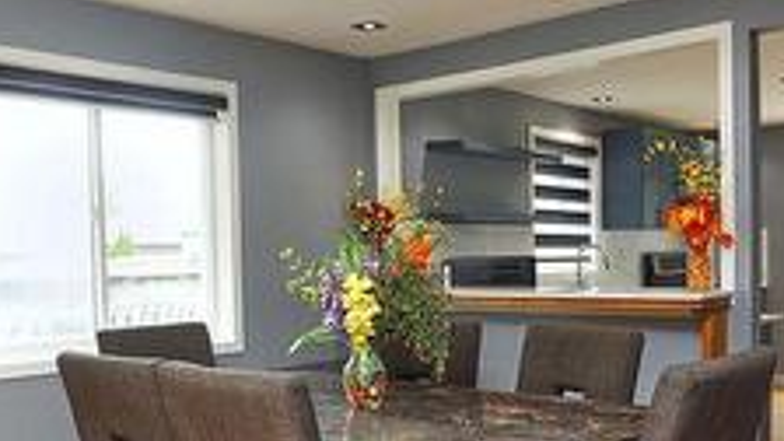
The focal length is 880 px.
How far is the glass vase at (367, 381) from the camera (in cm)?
275.8
